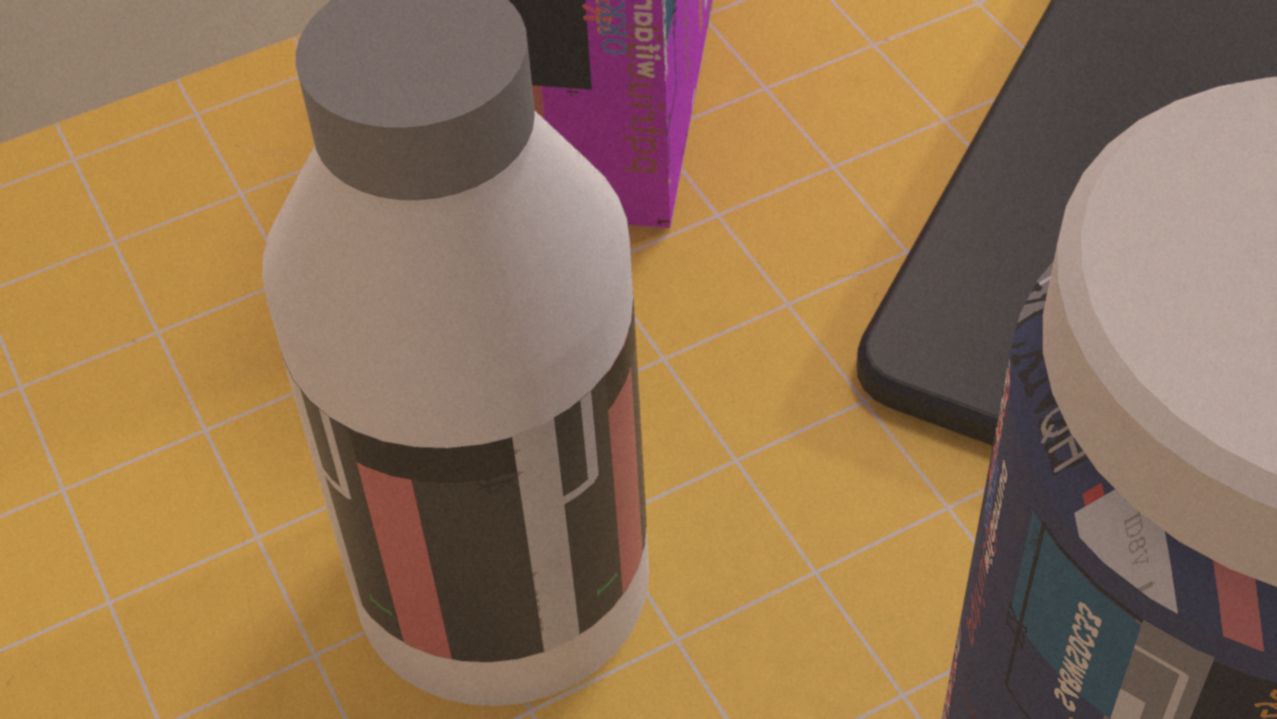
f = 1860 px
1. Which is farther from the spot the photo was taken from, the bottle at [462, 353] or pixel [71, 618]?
pixel [71, 618]
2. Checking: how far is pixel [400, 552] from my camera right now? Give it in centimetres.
28.7
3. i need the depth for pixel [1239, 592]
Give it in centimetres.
17.5
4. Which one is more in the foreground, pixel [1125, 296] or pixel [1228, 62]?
pixel [1125, 296]
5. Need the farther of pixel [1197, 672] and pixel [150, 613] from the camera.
pixel [150, 613]
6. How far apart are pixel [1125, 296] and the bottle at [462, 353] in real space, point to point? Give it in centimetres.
10.3
